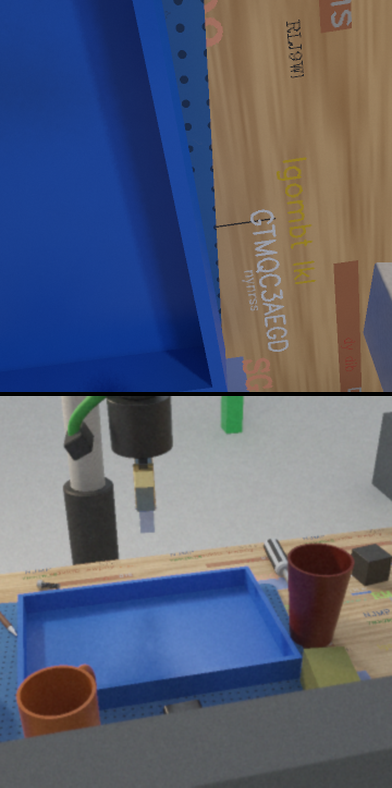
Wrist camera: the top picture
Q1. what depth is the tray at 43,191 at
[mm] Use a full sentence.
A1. Seen from the camera, the tray at 43,191 lies at a depth of 232 mm.

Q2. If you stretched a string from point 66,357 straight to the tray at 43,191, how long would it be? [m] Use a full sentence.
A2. Measured point to point, point 66,357 and the tray at 43,191 are 0.096 m apart.

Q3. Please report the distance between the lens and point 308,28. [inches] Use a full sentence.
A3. The range from the camera to point 308,28 is 8.0 in.

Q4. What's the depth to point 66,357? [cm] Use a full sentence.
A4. Looking through the camera, point 66,357 is about 27.8 cm away.

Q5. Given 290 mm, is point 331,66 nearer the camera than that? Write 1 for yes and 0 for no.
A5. 1

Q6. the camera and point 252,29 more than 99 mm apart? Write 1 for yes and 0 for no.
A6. 1

